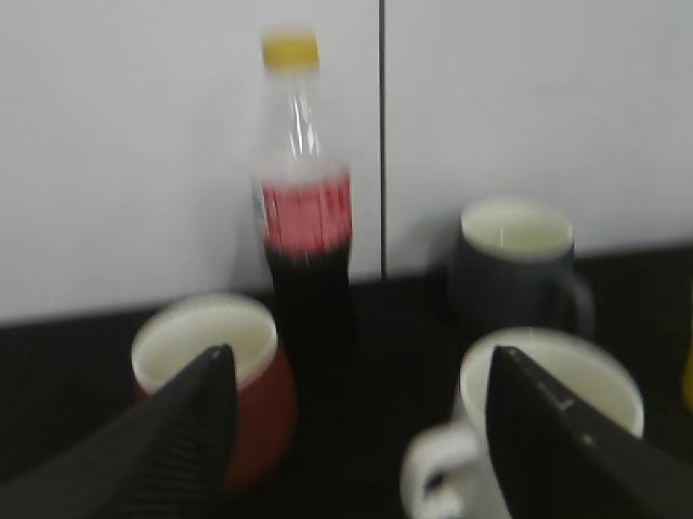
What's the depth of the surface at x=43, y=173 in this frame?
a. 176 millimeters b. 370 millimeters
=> b. 370 millimeters
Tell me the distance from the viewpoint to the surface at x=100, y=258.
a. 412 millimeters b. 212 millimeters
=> a. 412 millimeters
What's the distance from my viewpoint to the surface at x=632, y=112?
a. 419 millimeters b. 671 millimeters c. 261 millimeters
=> a. 419 millimeters
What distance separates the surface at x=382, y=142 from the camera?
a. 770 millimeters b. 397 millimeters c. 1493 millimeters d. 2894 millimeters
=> b. 397 millimeters
